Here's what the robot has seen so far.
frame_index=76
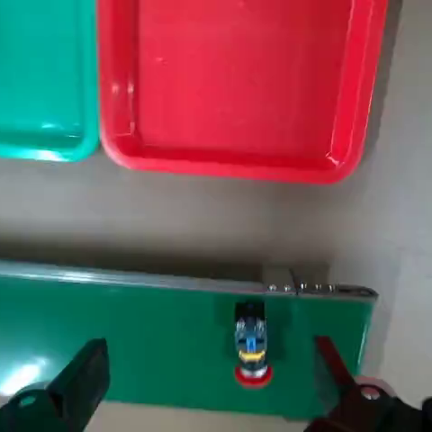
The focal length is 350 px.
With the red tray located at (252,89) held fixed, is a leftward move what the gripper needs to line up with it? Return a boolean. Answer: false
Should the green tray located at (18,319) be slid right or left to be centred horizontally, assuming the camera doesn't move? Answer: right
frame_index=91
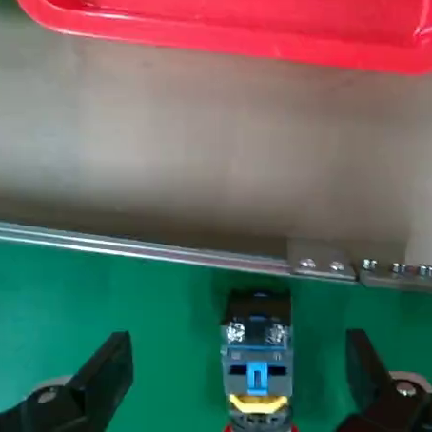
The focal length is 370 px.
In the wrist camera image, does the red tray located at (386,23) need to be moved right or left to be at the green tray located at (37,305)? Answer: left
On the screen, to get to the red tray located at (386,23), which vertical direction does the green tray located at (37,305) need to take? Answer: up
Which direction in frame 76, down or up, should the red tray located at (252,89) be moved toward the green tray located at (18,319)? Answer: down
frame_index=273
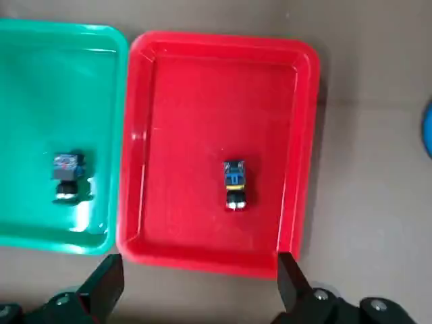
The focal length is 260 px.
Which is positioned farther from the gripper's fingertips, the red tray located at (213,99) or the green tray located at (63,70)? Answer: the green tray
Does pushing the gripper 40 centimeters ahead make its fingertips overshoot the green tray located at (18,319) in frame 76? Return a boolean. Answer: true
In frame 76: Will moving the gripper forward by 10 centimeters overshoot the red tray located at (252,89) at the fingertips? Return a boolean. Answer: false
